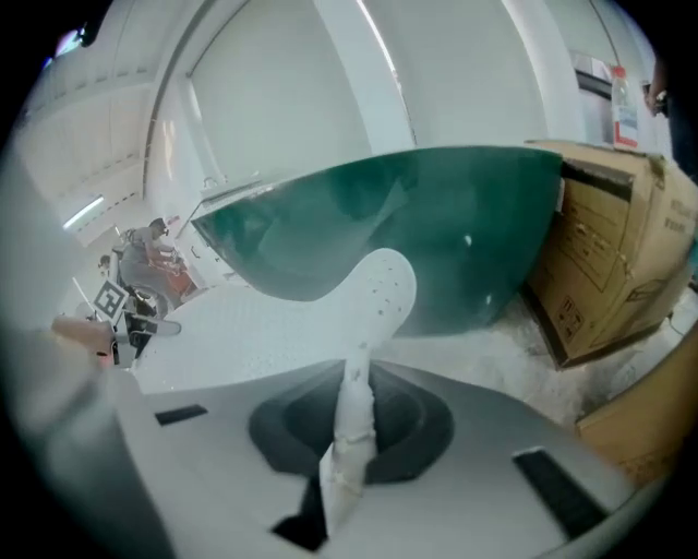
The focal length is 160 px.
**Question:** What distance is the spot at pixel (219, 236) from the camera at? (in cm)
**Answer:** 38.5 cm

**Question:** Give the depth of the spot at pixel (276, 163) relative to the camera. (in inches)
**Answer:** 41.1 in

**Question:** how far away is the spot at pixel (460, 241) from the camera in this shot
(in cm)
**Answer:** 25.4 cm

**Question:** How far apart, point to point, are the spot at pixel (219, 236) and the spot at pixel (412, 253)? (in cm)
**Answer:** 50.7 cm

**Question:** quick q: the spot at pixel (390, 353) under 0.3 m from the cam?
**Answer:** No

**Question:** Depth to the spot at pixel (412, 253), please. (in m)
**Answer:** 0.294 m

